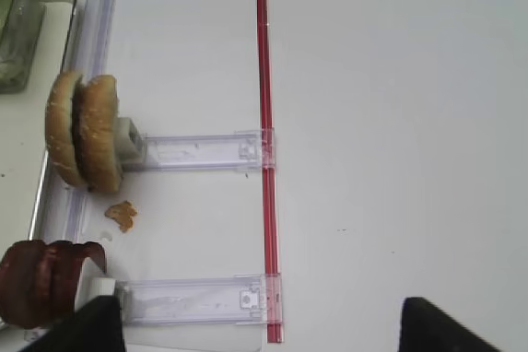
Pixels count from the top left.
### Hit the bun at [100, 166] from its left side, as seen in the image: would it move toward the picture's middle?
(a) no (b) yes
(b)

### Starting from the middle of the photo, should the arm slide right or left to avoid the small orange-brown crumb at [122, 212]?
(a) right (b) left
(a)

### Would a small pan to the left move the small orange-brown crumb at [122, 212] closer to the edge of the picture?
(a) no (b) yes
(a)

